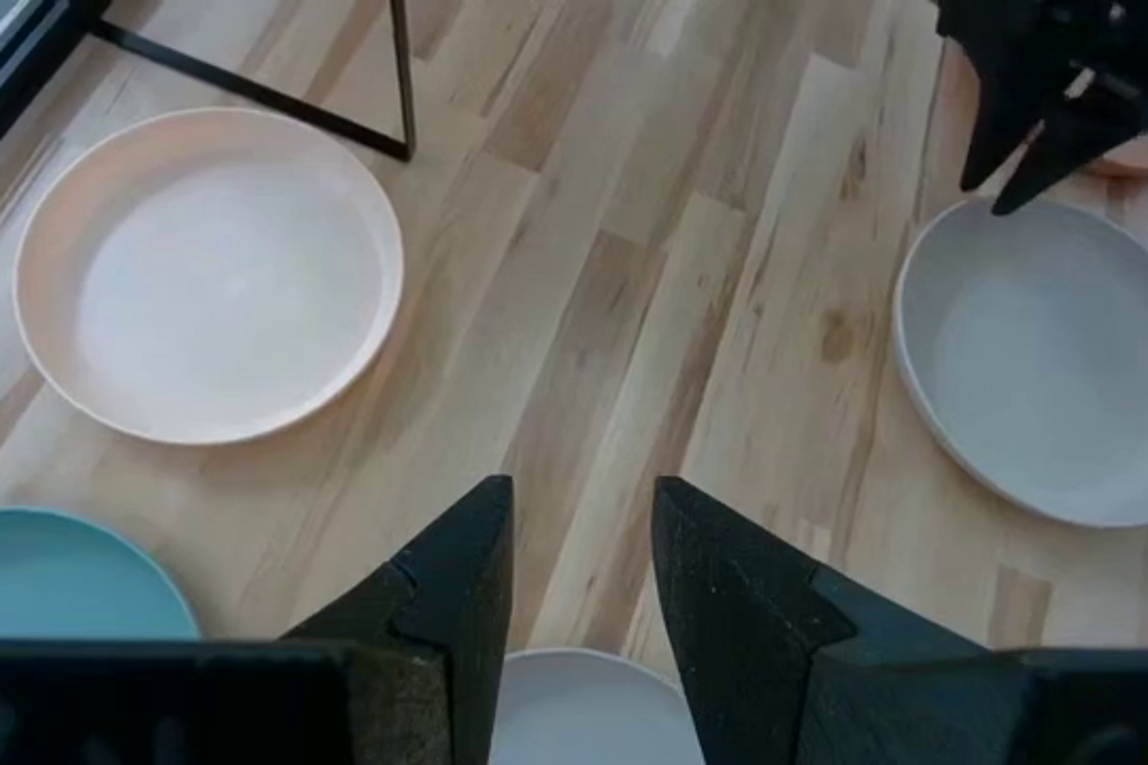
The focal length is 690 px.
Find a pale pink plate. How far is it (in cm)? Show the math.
Position in the image: (211, 266)
Edges: (15, 276), (402, 276)
Size in pixels = 402 - 15 = 387 px
True size: about 18.7 cm
Depth = focal length * true size / size in pixels = 690 * 18.7 / 387 = 33.3 cm
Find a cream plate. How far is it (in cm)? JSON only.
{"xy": [1047, 319], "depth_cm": 42.4}
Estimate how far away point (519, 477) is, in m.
0.35
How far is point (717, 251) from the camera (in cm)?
41.0
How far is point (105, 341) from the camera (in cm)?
34.4
